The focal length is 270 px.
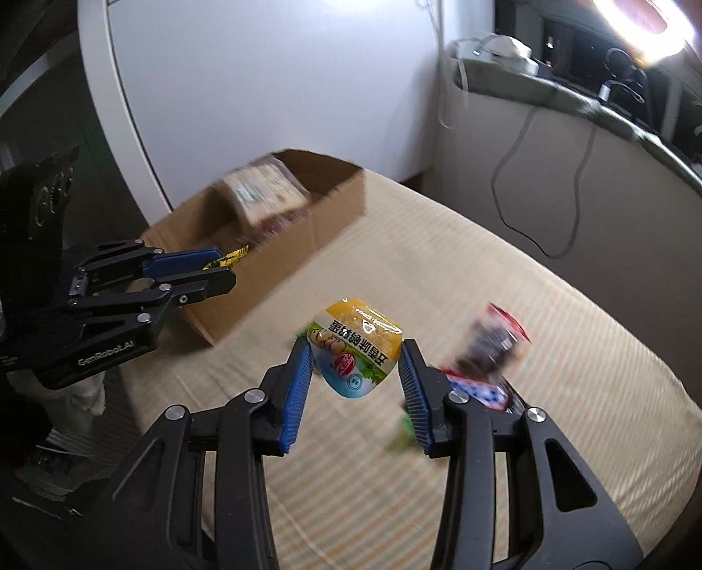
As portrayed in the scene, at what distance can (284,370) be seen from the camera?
0.093 metres

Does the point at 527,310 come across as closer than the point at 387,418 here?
No

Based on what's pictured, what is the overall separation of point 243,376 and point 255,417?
161mm

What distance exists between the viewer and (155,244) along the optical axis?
273 millimetres

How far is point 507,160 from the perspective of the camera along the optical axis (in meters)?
0.473

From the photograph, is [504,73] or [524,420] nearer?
[524,420]

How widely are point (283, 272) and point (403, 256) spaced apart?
129 mm

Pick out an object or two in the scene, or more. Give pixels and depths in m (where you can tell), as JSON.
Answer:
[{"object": "striped tablecloth", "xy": [439, 263], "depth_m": 0.280}, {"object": "dark clear bag", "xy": [492, 342]}, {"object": "blue bar", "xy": [478, 390]}, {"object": "box", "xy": [338, 193], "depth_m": 0.274}]

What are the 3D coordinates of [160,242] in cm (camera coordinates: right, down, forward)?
(-24.8, -4.5, 27.8)

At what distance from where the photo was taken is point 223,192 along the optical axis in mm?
309

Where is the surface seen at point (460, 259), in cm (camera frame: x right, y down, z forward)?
(11.6, -2.0, 28.1)

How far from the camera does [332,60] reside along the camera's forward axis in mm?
335

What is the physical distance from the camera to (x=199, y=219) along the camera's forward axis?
31.6 cm

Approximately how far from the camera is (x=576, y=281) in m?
0.483

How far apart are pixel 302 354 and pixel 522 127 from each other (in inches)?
22.69

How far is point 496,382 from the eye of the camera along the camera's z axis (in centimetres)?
18.8

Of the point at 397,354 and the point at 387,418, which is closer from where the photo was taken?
the point at 397,354

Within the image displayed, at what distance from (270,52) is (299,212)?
253mm
